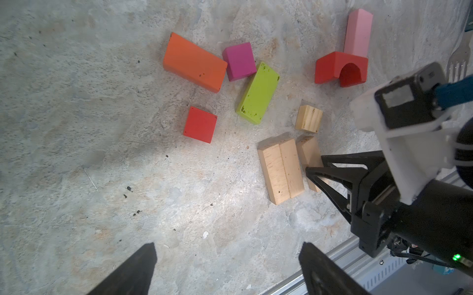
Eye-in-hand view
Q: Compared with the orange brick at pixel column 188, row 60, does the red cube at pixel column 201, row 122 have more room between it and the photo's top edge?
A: yes
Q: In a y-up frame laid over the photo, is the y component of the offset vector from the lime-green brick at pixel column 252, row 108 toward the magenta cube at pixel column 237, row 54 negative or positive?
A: positive
